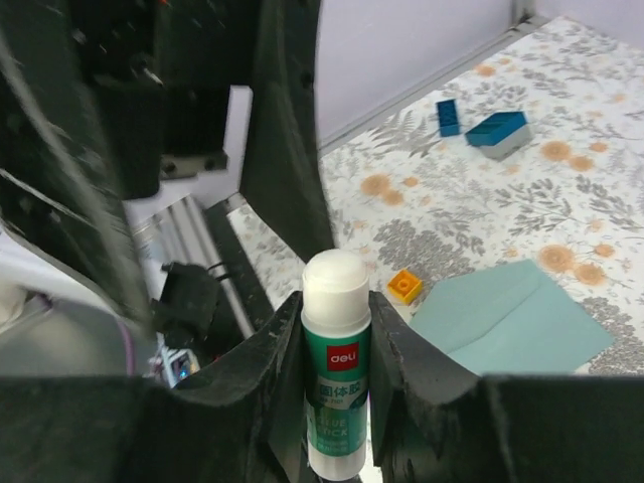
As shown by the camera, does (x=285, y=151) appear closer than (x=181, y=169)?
Yes

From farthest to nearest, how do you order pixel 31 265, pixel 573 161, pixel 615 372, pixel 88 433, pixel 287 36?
pixel 573 161 > pixel 615 372 > pixel 31 265 > pixel 287 36 > pixel 88 433

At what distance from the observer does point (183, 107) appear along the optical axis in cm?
19.4

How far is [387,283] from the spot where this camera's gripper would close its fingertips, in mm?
408

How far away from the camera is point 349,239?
63.5 cm

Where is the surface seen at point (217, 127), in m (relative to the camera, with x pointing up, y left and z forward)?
(0.055, 0.050, 0.211)

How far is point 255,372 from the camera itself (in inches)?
3.15

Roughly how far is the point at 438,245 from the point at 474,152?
17.5cm

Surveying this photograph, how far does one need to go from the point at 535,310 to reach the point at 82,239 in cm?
48.7

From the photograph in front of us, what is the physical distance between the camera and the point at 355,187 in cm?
68.8

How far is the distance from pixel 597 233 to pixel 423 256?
0.707ft

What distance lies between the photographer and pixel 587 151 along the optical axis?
595 millimetres

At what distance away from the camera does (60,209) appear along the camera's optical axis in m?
0.147

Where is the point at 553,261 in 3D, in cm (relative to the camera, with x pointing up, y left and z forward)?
(-2.4, -28.5, 52.1)

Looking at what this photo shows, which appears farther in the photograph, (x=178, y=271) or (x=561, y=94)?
(x=561, y=94)

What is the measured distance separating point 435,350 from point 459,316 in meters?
0.454

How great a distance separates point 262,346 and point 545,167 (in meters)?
0.618

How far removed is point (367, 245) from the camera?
2.029 ft

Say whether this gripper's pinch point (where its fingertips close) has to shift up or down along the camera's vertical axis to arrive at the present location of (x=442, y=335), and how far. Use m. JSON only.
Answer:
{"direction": "down", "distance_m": 0.092}

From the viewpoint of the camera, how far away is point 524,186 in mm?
594

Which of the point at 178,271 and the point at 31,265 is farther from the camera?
the point at 178,271

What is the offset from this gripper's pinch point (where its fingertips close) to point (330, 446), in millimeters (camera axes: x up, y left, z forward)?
(-42, 3, -19)

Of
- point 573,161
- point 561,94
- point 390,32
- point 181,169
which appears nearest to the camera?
point 181,169

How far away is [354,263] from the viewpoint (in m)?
0.113

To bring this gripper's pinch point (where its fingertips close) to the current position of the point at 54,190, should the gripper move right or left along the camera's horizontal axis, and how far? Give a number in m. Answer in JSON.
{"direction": "left", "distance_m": 0.093}

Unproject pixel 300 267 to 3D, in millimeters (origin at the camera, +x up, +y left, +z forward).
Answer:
(-37, 31, 633)

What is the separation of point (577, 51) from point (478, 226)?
1.290 ft
